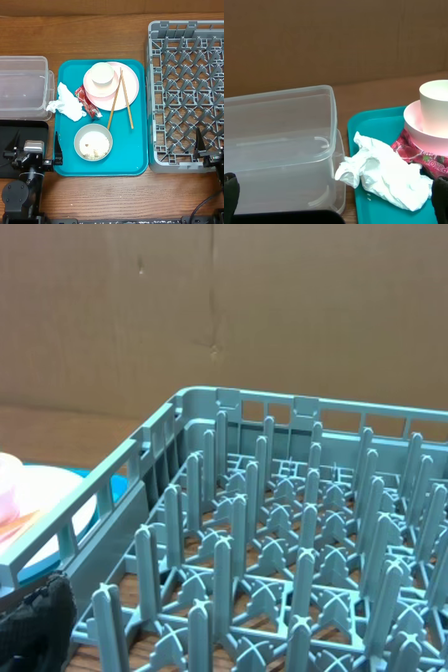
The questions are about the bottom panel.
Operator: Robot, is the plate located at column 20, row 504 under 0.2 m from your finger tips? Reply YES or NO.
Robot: NO
